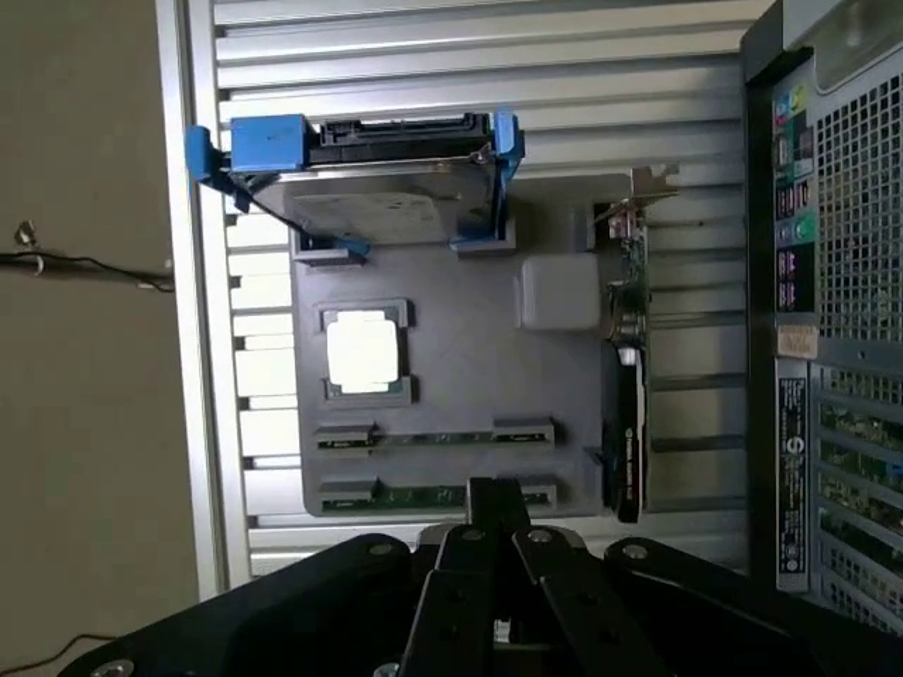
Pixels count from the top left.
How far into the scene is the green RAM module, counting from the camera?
About 13.4 in.
